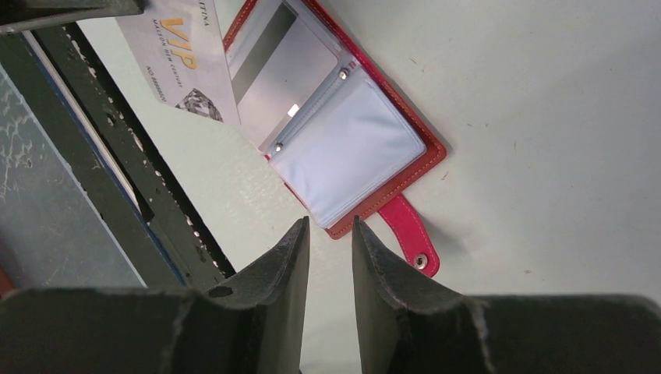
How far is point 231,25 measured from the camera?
0.23 m

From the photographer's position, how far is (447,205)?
210 millimetres

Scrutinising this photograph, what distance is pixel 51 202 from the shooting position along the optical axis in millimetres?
408

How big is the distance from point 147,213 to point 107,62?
0.14 m

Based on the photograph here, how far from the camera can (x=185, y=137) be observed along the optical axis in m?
0.29

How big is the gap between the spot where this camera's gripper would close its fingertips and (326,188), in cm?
8.3

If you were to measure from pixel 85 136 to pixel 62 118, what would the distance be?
35 mm

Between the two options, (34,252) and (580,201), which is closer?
(580,201)

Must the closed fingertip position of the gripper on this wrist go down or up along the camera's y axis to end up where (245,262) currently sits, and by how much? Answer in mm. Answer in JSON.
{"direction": "down", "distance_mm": 52}

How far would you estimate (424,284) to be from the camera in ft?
0.26

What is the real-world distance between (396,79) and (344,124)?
0.134 ft

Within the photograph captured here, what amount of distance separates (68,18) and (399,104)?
0.16m

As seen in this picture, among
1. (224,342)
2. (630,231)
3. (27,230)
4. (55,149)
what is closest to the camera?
(224,342)

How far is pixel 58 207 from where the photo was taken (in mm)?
406

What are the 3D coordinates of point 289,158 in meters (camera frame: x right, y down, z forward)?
(-0.031, -0.020, 0.236)

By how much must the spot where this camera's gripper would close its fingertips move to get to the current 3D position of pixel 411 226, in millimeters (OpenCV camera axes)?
(52, 9, 69)

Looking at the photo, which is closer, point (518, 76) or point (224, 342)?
point (224, 342)

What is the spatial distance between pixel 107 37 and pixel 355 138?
246 mm

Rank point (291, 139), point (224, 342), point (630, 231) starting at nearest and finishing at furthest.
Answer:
point (224, 342) < point (630, 231) < point (291, 139)

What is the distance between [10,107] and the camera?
38.1cm

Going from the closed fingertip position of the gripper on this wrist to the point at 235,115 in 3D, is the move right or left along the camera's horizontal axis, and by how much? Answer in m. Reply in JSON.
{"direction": "left", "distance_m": 0.050}

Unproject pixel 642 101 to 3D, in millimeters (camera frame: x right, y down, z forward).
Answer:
(145, -40, 156)

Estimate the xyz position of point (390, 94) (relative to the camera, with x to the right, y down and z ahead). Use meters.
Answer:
(0.034, -0.055, 0.200)

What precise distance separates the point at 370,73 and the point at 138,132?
9.21 inches

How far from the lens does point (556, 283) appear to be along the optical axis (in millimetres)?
196

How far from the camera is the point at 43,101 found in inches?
13.77
